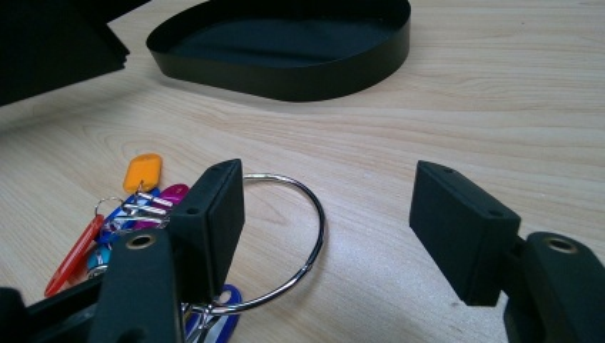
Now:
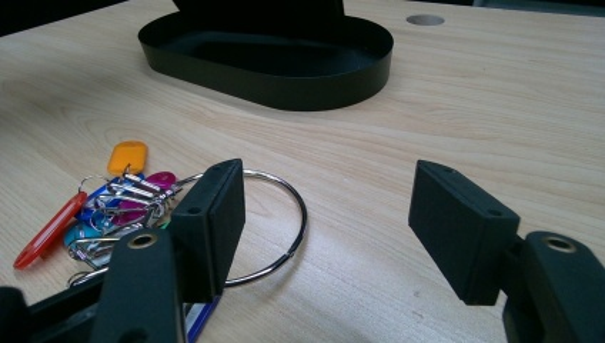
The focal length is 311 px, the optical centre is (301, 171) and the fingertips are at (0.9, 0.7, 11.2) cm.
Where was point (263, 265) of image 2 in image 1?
[282, 280]
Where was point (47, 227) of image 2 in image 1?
[72, 252]
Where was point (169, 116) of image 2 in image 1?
[181, 123]
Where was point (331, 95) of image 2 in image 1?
[345, 79]
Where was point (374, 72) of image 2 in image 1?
[390, 47]
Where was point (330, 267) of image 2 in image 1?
[352, 278]
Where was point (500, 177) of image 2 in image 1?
[550, 155]
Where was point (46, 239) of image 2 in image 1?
[71, 263]
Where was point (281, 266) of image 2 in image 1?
[301, 280]
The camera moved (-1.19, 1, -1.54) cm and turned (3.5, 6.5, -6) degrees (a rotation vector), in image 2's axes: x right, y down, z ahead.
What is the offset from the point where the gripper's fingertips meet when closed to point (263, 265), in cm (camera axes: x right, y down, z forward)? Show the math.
Same point in image 1: (282, 280)
Lens distortion: small
Without the rotation = (282, 280) rotated by (-3.5, -6.5, 6) degrees = (232, 299)
Parallax in y = 299 - 265 = 34 px
Pixels from centre = 299 - 171 = 128 px
Depth = (focal length × move down - pixels from centre × move ahead) / parallax = (311 × 1 - 128 × (-1.54)) / 34 = (311 - (-197.12)) / 34 = 508.12 / 34 = 14.9 cm
Right of the camera = (x - centre x) × depth / focal length = (263 - 301) × 14.9 / 311 = -1.8 cm
Down from the camera = (y - centre y) × depth / focal length = (265 - 171) × 14.9 / 311 = 4.5 cm
From the fingertips = (right, down, depth) - fingertips = (-1.8, 4.5, 14.9) - (0.9, 0.7, 11.2) = (-2.7, 3.8, 3.7) cm
Between the fingers? no
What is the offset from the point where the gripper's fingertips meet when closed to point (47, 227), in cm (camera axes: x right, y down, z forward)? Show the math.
Same point in image 1: (72, 252)
Lens distortion: small
Without the rotation = (72, 252) rotated by (-3.5, -6.5, 6) degrees = (-2, 252)
Parallax in x = -2 - 47 = -49 px
Pixels from centre = -2 - 301 = -303 px
Depth = (focal length × move right - pixels from centre × move ahead) / parallax = (311 × (-1.19) - (-303) × (-1.54)) / (-49) = (-370.09 - 466.62) / (-49) = -836.71 / (-49) = 17.1 cm
Right of the camera ≈ -14.1 cm
Down from the camera ≈ 3.2 cm
From the fingertips = (right, down, depth) - fingertips = (-14.1, 3.2, 17.1) - (0.9, 0.7, 11.2) = (-15.0, 2.5, 5.9) cm
Between the fingers? no
